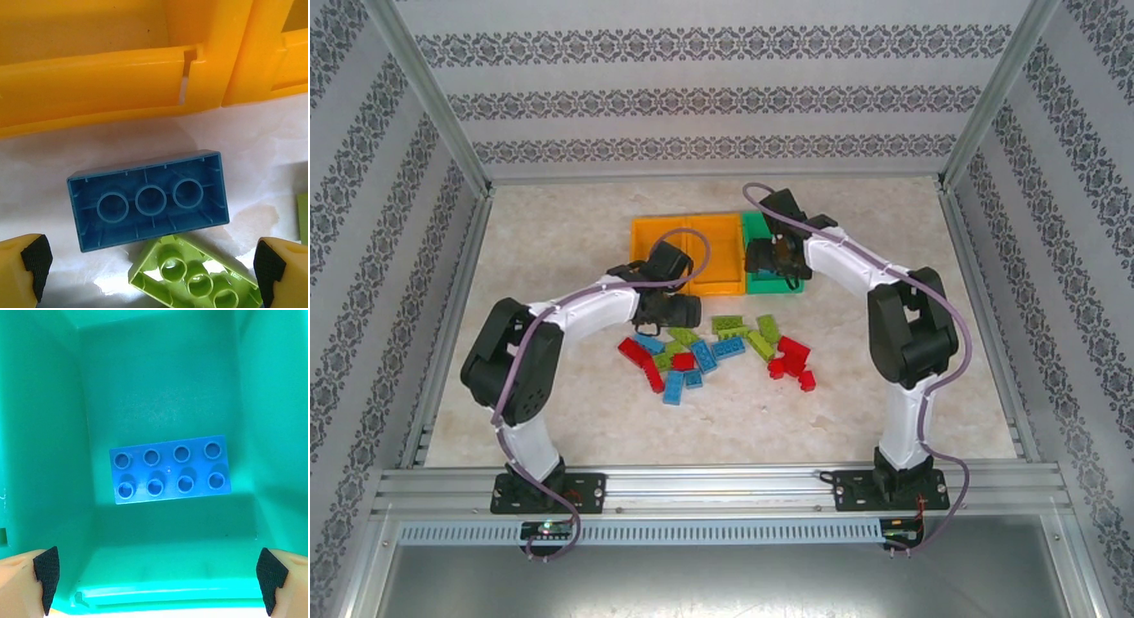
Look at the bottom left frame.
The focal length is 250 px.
As the gripper's camera sees it, which way, up or down, to aim at the blue brick near 170,468? Tell me briefly.
Answer:
Up from the camera's view.
how much distance between gripper fingers and the green bin near 27,438
Tell me briefly.
Answer:
74 millimetres from the fingertips.
The blue brick near 170,468 — how far ahead of the fingertips along the approach axis? Tell me briefly.
Answer:
Roughly 54 millimetres ahead of the tips.
how far left-right is the blue brick near 170,468 relative to the hand
Tell me briefly.
Answer:
About 8 millimetres to the right.
